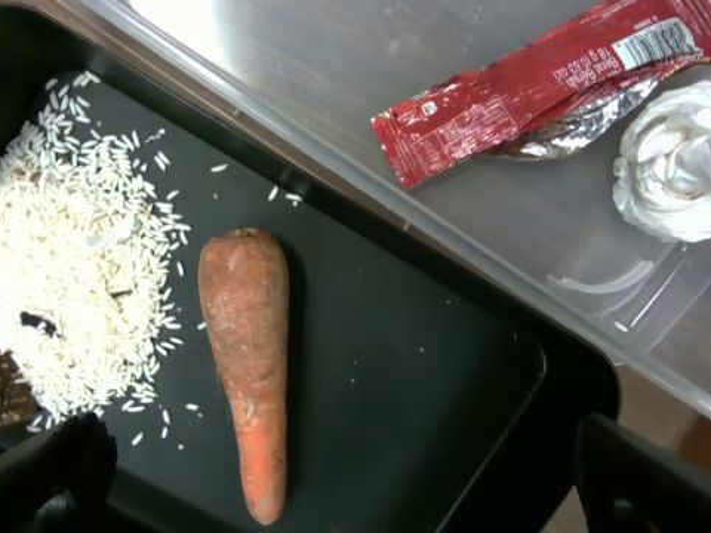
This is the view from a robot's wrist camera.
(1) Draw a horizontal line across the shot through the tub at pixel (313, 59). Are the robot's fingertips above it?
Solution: No.
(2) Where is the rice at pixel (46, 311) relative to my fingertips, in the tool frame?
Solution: Measured from the fingertips in the gripper frame, the rice at pixel (46, 311) lies 12.6 centimetres to the left, 3.4 centimetres down and 10.3 centimetres forward.
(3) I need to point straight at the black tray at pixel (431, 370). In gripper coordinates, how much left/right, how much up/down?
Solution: In gripper coordinates, pointing the fingers straight at the black tray at pixel (431, 370) calls for a shift of 4.0 centimetres to the right and 6.3 centimetres down.
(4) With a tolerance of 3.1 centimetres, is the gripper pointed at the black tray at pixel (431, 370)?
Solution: No
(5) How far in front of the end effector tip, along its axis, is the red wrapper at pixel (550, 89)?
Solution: About 11.4 centimetres along the axis.
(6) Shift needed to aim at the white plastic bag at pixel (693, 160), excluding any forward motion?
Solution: 11.8 centimetres to the right and 3.4 centimetres up should do it.
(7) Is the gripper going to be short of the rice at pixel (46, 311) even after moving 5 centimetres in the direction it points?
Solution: Yes
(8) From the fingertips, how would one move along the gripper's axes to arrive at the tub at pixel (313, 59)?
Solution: 1.2 centimetres to the left, 6.3 centimetres up and 14.2 centimetres forward in the hand's frame.
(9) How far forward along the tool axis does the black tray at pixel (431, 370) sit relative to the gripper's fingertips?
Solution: 10.2 centimetres along the approach axis.
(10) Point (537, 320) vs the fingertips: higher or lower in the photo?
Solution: In the photo, point (537, 320) appears higher than the fingertips.
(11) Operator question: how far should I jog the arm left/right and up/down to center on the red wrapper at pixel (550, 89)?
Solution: 7.6 centimetres to the right and 5.4 centimetres up to line up with the red wrapper at pixel (550, 89).
